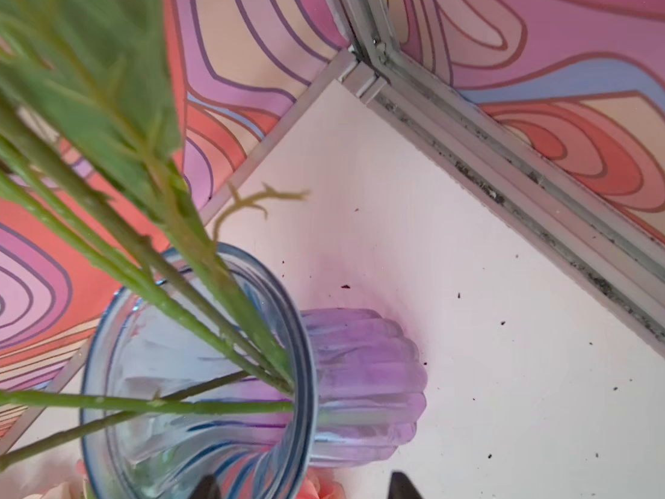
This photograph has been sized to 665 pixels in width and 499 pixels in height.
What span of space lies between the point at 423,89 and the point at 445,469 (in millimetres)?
316

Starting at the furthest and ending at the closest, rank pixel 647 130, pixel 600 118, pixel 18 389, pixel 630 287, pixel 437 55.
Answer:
pixel 18 389, pixel 437 55, pixel 630 287, pixel 600 118, pixel 647 130

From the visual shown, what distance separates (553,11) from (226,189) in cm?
32.8

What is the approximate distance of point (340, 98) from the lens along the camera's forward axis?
412 millimetres

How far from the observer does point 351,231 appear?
37.1 centimetres

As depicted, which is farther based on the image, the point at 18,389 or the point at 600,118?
the point at 18,389

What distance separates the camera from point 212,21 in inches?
13.39

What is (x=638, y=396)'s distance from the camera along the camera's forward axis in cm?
27.2

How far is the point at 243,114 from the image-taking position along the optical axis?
0.420m

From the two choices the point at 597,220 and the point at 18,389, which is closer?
the point at 597,220

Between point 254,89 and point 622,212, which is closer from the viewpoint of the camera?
point 622,212

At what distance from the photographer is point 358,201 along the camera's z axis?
14.82 inches

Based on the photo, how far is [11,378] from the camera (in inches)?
17.53

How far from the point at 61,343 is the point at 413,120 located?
46.7 cm

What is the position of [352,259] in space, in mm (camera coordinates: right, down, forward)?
(15, 9, 364)

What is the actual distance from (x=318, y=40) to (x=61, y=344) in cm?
44.3

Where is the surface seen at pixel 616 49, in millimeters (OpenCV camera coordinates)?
(142, -94, 222)

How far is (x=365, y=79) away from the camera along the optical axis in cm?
42.2

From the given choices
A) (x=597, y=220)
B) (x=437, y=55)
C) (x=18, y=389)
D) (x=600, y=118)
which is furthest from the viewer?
(x=18, y=389)

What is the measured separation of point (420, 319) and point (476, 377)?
5.6 centimetres

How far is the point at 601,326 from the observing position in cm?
28.8

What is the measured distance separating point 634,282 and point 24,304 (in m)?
0.543

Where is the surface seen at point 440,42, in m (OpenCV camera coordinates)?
(0.092, -0.169, 0.371)
